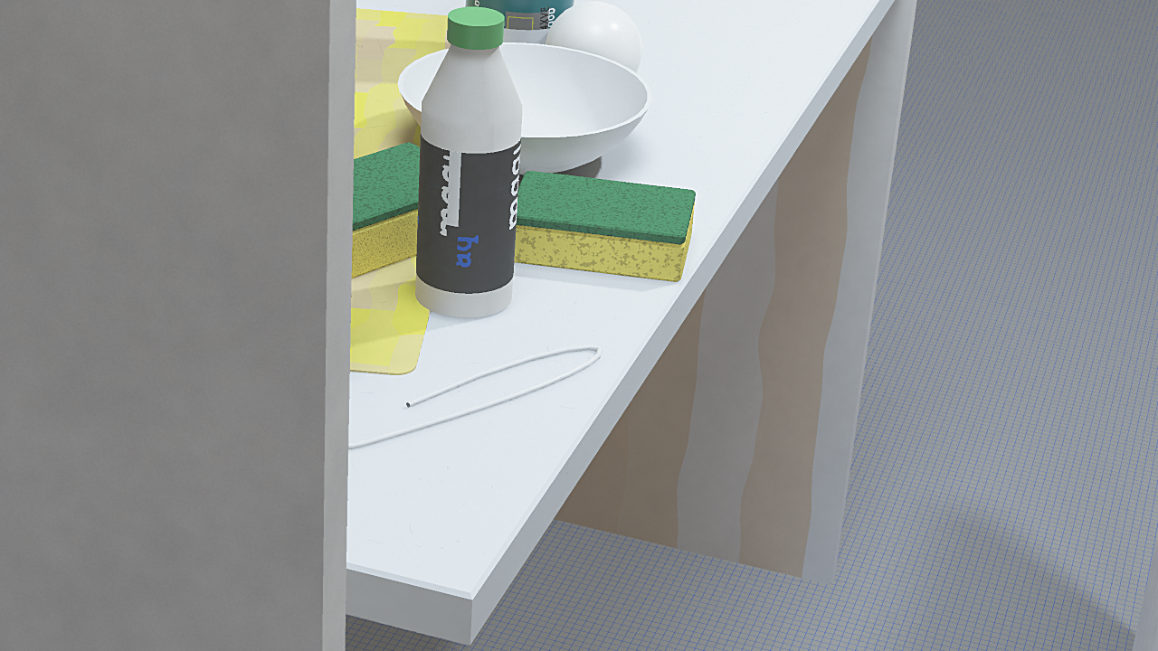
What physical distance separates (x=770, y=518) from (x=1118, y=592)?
0.354 metres

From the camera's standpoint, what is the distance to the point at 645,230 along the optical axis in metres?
1.255

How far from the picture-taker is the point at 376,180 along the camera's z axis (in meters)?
1.276

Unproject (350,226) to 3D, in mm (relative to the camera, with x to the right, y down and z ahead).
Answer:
(-74, -32, 714)

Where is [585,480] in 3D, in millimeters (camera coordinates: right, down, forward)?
(7, 154, 2172)

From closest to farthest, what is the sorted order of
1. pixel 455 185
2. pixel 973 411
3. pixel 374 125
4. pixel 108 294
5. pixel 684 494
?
1. pixel 108 294
2. pixel 455 185
3. pixel 374 125
4. pixel 684 494
5. pixel 973 411

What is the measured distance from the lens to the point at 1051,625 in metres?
2.096

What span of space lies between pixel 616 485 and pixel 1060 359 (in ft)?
2.250

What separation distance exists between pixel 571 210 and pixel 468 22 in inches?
6.47

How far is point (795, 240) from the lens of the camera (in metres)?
1.986

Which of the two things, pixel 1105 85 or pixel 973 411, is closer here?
pixel 973 411

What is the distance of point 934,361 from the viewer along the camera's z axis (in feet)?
8.389

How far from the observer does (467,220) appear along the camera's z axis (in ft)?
3.874

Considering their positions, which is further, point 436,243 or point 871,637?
point 871,637

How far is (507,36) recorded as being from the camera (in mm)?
1507

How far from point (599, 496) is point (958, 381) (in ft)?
1.801

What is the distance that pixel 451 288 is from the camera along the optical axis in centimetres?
120.1

